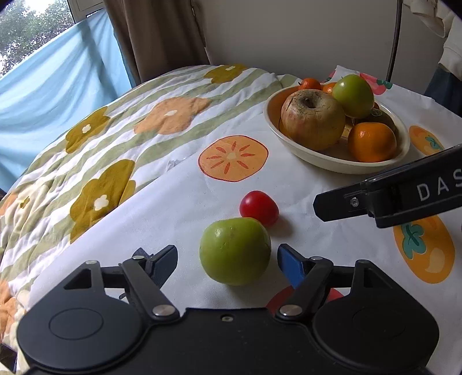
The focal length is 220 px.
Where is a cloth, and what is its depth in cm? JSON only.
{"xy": [179, 202], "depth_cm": 23.2}
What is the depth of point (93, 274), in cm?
7.8
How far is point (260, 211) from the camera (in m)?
0.184
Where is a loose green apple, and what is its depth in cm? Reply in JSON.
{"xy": [235, 251], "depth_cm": 13.5}
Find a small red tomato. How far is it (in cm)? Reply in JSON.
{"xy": [259, 208], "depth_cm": 18.4}
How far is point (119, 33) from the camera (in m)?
0.899
